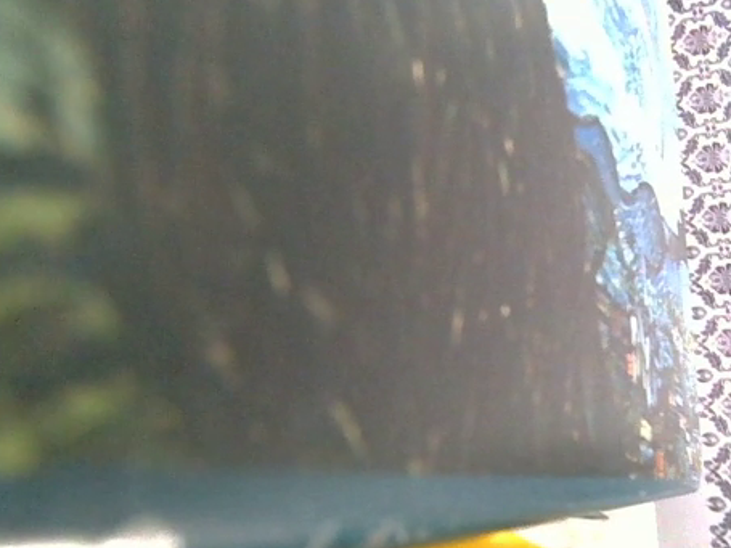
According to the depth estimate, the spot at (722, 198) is 60 centimeters from the camera.
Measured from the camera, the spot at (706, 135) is 62 centimeters away.
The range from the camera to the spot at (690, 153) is 62 centimeters.
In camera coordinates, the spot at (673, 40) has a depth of 64 centimeters.
